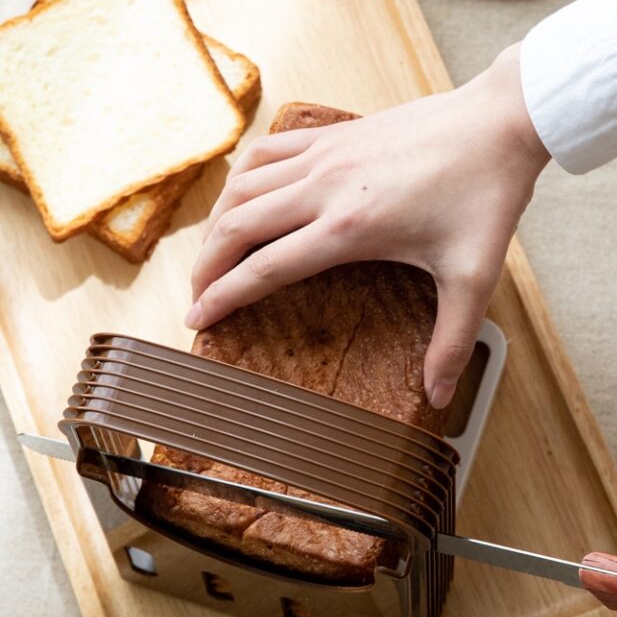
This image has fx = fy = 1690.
In camera coordinates, the toast slice at (166, 196) has a depth of 85 centimetres.
The brown cut bread piece at (329, 359) has a depth from the camera of 71 centimetres.
In terms of distance to the camera, between point (29, 359) and the knife the larger belongs to point (29, 359).
The distance from the camera to point (339, 82) is 88 centimetres.
The Euclidean distance from point (340, 577) to the brown cut bread piece at (329, 359) measures 9 centimetres.
From where the picture was taken, point (340, 577) is about 68 centimetres away.
From point (29, 359) to the knife at (572, 573) it is 33 centimetres.
